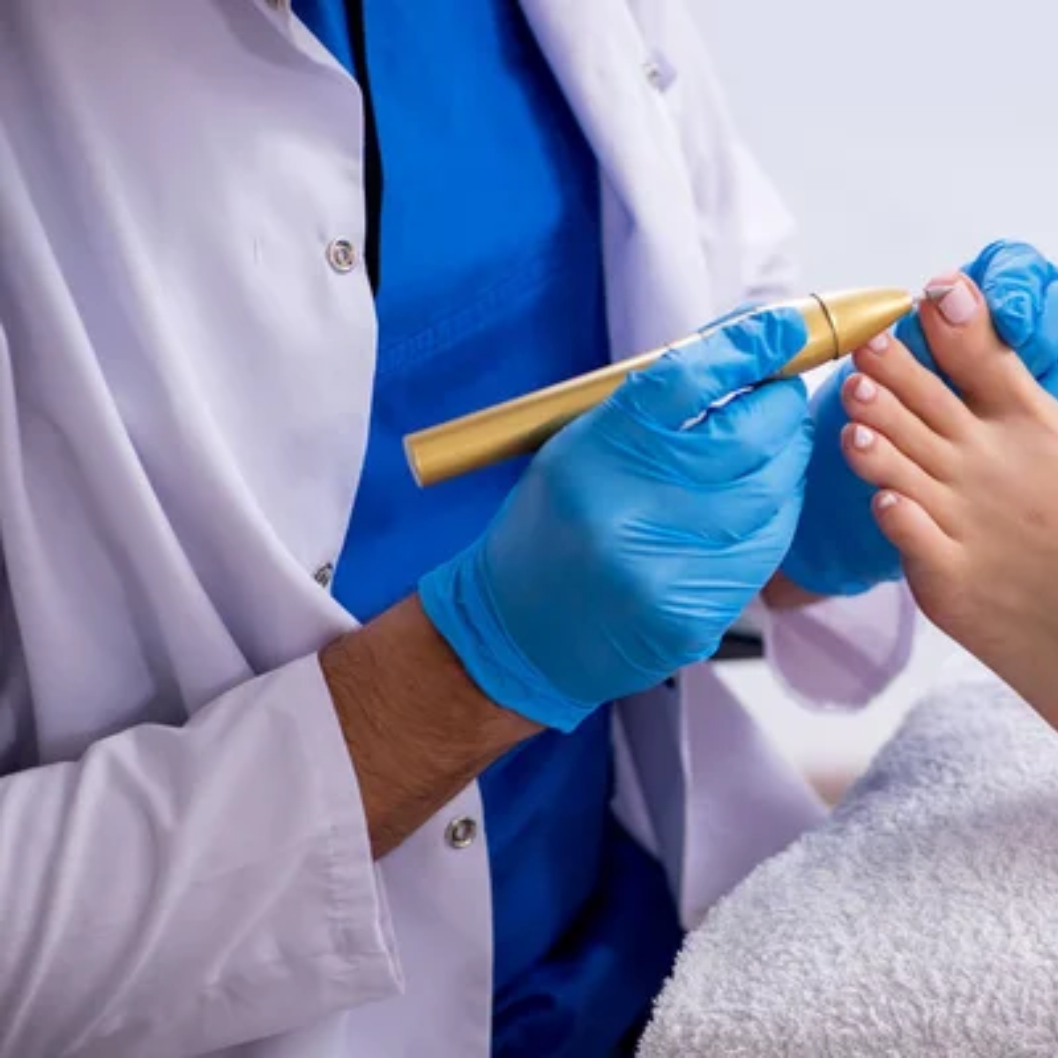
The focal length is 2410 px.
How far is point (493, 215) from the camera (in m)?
0.789
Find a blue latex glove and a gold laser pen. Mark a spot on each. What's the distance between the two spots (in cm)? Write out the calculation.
Blue latex glove: at (636, 532), depth ≈ 68.8 cm
Gold laser pen: at (599, 384), depth ≈ 70.2 cm
Gap across the image ≈ 4.5 cm
Depth gap = 70.2 - 68.8 = 1.4 cm
Straight-line distance = √(gap across the image² + depth gap²) = √(4.5² + 1.4²) = 4.7 cm
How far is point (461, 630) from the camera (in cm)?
69.7
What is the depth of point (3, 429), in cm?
67.8
